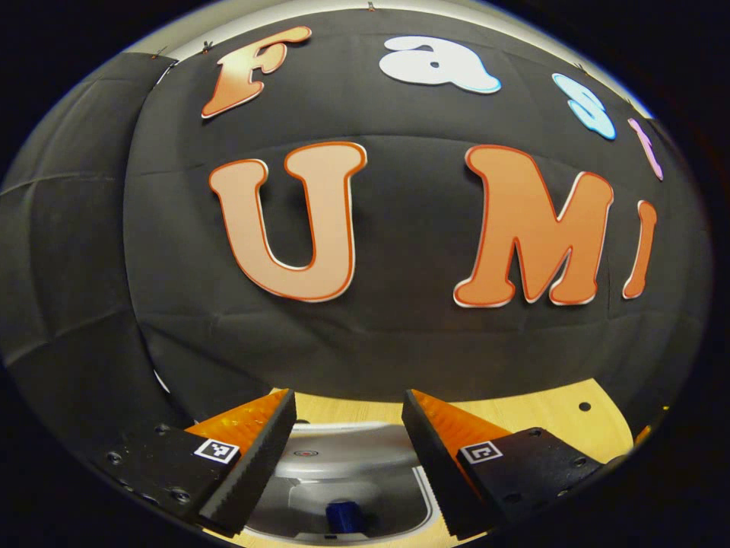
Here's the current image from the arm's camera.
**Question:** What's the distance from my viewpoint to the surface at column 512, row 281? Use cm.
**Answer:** Around 42.0 cm.

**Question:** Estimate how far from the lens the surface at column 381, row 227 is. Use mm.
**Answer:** Close to 419 mm.

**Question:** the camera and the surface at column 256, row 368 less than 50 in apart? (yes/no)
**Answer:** yes

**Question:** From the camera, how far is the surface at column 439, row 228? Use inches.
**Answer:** Somewhere near 16.0 in.

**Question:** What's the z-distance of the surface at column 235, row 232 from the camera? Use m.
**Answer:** Looks like 0.464 m.

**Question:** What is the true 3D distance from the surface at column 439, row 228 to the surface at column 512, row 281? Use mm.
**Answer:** Straight line: 194 mm.

